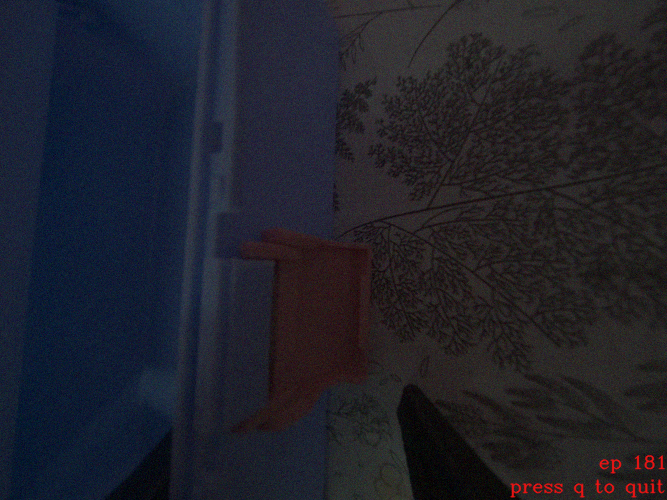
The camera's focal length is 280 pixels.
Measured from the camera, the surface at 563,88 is 9 cm away.
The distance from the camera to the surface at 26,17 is 8 cm.
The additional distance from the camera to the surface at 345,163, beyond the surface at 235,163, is 7 cm.
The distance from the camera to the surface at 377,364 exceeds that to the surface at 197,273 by 6 cm.
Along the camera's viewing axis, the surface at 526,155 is 10 cm out.
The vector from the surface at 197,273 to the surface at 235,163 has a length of 2 cm.
